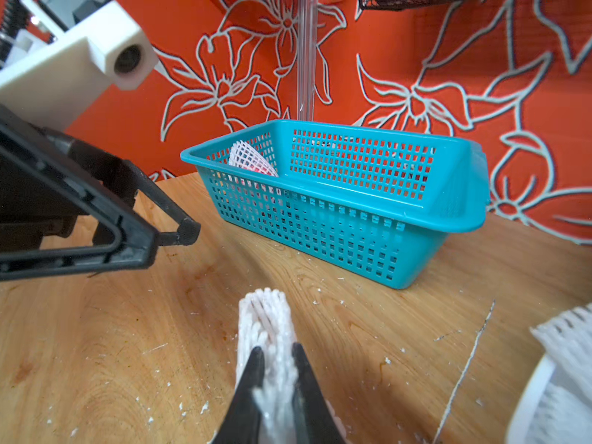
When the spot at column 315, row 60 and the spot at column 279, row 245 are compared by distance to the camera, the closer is the spot at column 279, row 245.
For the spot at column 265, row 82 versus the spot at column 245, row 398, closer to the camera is the spot at column 245, row 398.
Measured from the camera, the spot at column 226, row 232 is 36.8 cm away.
